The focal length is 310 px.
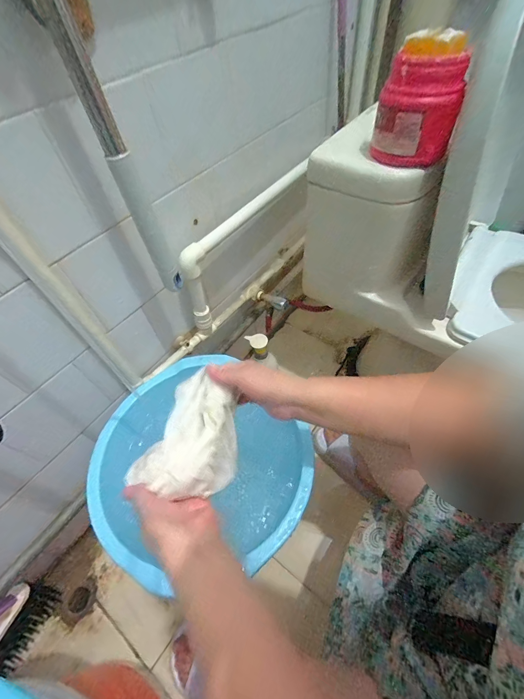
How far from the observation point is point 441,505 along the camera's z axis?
37.0 cm

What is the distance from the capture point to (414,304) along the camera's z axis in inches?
24.24

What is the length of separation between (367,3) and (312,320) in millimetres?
781

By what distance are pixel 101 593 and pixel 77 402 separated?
1.560ft

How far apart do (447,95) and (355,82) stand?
0.60 m

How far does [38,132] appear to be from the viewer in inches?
13.84

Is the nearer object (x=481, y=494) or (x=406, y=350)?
(x=481, y=494)

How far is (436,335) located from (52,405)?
2.239 feet

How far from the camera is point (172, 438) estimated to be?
0.37 m

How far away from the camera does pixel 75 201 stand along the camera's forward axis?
41.2cm

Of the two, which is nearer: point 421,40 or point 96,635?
point 421,40

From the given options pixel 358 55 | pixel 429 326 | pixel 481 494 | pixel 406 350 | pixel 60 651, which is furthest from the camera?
pixel 406 350

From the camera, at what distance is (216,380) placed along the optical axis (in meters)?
0.38

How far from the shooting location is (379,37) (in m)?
0.77

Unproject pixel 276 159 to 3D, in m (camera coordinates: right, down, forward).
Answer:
(0.046, -0.589, 0.955)

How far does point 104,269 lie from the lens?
487 millimetres

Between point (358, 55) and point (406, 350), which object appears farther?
point (406, 350)

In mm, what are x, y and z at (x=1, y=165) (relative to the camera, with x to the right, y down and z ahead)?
(-285, -202, 338)

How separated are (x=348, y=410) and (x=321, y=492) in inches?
21.43

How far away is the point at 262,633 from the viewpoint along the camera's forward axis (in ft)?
0.84

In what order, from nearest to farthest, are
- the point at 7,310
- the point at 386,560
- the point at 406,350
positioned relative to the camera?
the point at 7,310 → the point at 386,560 → the point at 406,350

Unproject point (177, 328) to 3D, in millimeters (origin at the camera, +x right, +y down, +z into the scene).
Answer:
(-190, -48, 692)

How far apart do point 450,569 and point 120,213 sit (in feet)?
2.10
